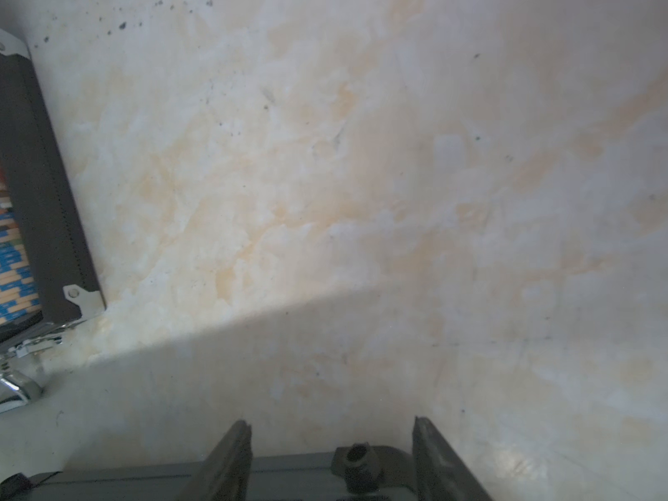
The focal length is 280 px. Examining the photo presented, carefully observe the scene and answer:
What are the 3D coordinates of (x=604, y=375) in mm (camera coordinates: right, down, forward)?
(107, 46, 108)

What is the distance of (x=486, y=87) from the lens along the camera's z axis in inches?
4.72

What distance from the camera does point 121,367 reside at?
207 mm

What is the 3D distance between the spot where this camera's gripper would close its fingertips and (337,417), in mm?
62

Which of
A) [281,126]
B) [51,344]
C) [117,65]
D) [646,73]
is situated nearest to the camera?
[646,73]

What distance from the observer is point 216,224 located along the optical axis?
171mm

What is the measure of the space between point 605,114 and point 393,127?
0.080 m

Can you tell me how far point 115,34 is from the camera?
0.192 meters

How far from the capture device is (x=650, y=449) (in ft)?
0.342

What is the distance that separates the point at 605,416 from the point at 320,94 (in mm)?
181

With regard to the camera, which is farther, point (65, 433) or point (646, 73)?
point (65, 433)

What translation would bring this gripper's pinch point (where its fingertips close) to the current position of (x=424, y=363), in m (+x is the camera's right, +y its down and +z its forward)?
(0.042, -0.003, 0.038)

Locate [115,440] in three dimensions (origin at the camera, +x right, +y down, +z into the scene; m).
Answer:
(-0.169, 0.137, 0.214)

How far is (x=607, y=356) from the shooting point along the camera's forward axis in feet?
0.354

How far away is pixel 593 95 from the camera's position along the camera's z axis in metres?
0.108

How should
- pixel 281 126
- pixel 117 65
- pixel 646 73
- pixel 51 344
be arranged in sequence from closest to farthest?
pixel 646 73
pixel 281 126
pixel 117 65
pixel 51 344

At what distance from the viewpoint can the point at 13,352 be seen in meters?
0.211

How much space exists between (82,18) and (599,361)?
1.161 feet

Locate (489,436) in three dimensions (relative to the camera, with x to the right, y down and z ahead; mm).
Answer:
(69, 77, 122)

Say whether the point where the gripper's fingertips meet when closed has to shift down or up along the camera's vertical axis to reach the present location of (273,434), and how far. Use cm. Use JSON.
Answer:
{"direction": "down", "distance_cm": 4.8}

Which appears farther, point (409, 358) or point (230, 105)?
point (230, 105)

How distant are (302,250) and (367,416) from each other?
87mm

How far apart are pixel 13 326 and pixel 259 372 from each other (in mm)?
176

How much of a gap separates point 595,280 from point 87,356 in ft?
1.061

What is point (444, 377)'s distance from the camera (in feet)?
0.421

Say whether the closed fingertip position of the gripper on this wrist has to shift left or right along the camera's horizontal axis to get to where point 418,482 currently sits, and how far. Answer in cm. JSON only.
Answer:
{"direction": "right", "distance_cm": 2.5}

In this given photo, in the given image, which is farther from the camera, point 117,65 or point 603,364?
point 117,65
